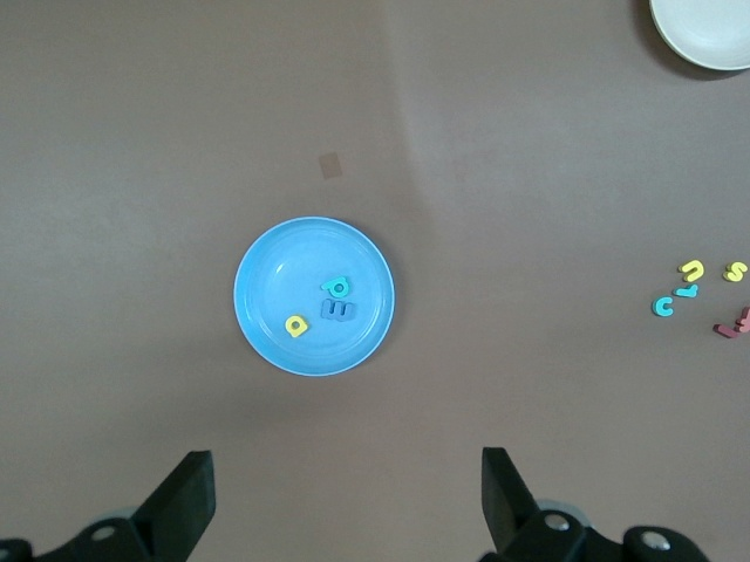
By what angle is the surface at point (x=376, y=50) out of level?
0°
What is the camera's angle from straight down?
6°
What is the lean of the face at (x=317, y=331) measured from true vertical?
88°
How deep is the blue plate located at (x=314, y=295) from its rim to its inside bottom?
1.7 centimetres
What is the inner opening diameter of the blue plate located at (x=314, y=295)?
18.6 centimetres
